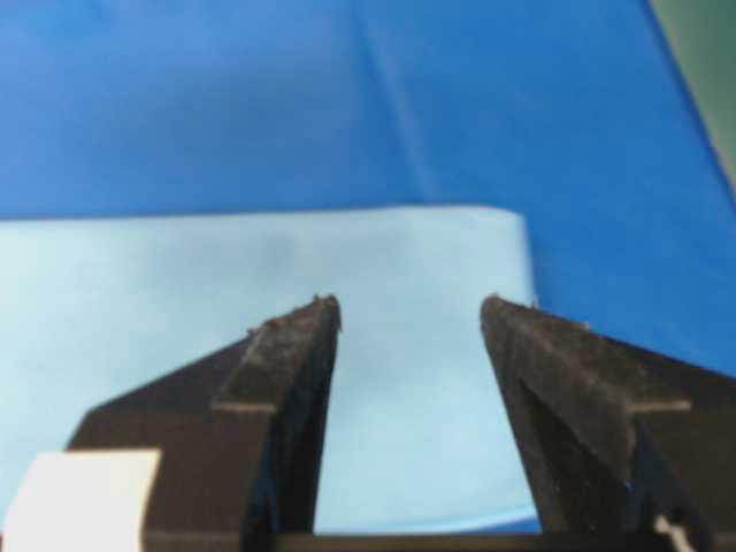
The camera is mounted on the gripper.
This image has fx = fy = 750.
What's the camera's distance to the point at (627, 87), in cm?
I'd say 43.3 centimetres.
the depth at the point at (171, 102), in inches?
Roughly 14.6 inches from the viewpoint.
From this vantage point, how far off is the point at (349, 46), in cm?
It's roughly 41.1 centimetres from the lens.
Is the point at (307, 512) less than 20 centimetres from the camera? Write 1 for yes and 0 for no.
1
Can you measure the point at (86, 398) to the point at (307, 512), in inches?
Around 8.3 inches, point to point.
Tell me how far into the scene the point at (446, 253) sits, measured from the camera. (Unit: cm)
Approximately 36.5 centimetres.
